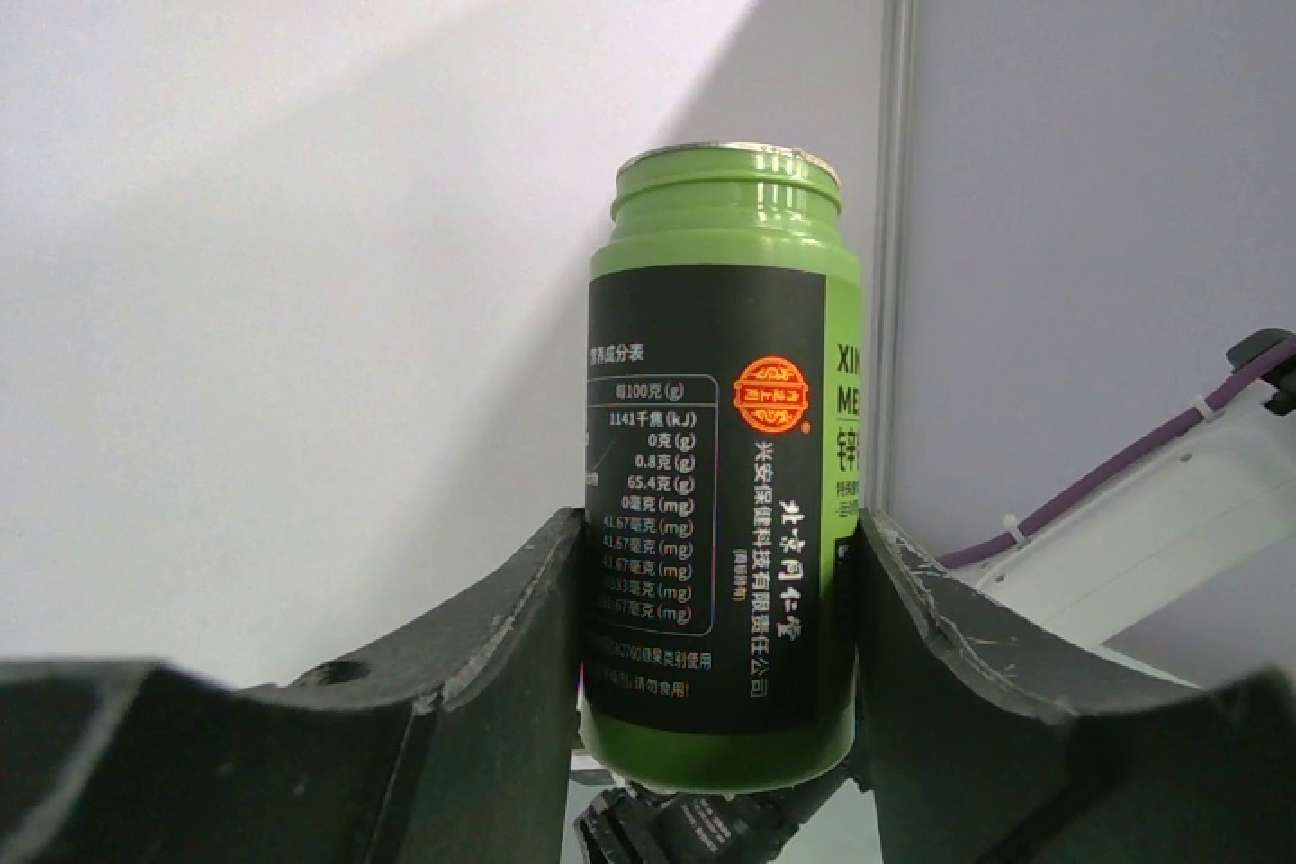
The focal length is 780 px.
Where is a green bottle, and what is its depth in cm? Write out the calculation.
Location: (726, 270)
Opposite edges: (714, 790), (730, 144)
Size in the image = √((730 - 714)² + (790 - 144)²) = 646 px
Real size ≈ 10.1 cm
Distance = focal length · real size / size in the image = 780 · 10.1 / 646 = 12.2 cm
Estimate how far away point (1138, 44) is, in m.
0.745
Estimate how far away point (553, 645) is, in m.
0.111
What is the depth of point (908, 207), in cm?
99.1
